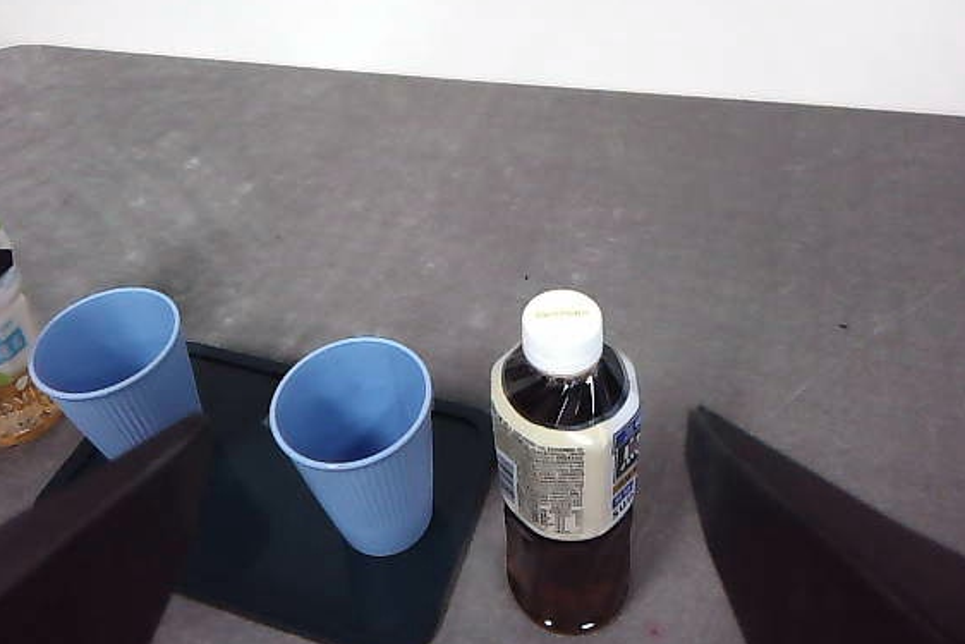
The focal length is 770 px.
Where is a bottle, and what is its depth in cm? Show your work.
Position in the image: (565, 399)
Opposite edges: (498, 467), (635, 456)
Size in pixels = sqrt((635 - 498)**2 + (467 - 456)**2) = 137 px
True size ~ 5.7 cm
Depth = focal length * true size / size in pixels = 770 * 5.7 / 137 = 32.0 cm
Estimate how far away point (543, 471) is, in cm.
30.8
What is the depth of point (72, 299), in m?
0.63
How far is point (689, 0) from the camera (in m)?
0.71
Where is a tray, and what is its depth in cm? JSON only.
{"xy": [268, 560], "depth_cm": 44.6}
